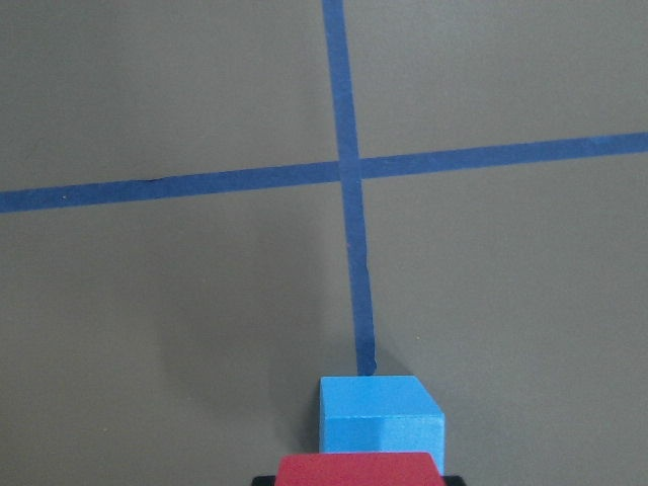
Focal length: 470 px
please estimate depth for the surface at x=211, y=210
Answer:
I'd say 22.5 cm.
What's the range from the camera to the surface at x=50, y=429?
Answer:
Around 22.6 cm.
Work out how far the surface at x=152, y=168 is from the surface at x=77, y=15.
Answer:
Estimated: 7.8 cm.
